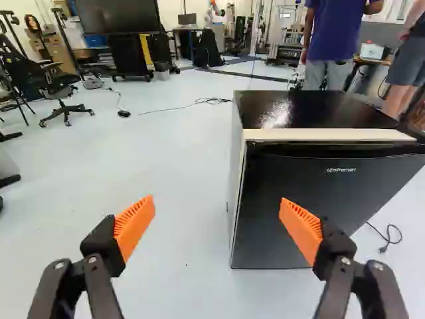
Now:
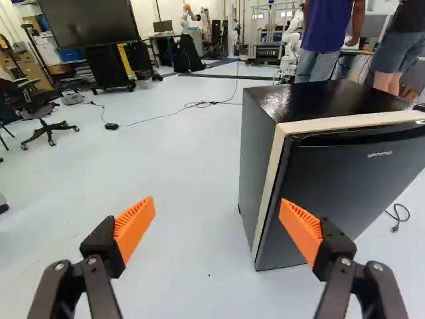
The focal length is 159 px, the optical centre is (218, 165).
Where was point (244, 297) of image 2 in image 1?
[214, 291]
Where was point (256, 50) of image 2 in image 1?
[278, 51]
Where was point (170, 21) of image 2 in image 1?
[194, 14]
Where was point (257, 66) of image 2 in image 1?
[277, 67]
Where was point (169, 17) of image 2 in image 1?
[193, 11]
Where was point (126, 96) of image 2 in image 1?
[143, 85]
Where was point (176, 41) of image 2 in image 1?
[198, 35]
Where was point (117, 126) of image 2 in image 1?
[129, 114]
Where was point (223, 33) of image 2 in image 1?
[247, 30]
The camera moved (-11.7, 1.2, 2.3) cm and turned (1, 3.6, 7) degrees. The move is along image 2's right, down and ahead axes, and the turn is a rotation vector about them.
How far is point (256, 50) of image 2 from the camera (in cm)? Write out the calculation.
Match in image 1: (278, 51)
Lens distortion: small
Corrected for the turn = (278, 51) rotated by (-1, -3.6, -7) degrees = (253, 52)
Parallax in x = 253 − 256 = -3 px, too small to triangulate
Depth by eye ≈ 536.1 cm
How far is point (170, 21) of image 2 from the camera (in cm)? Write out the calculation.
Match in image 1: (194, 14)
Lens distortion: small
Corrected for the turn = (194, 14) rotated by (-1, -3.6, -7) degrees = (166, 22)
Parallax in x = 166 − 170 = -4 px, too small to triangulate
Depth by eye ≈ 490.9 cm
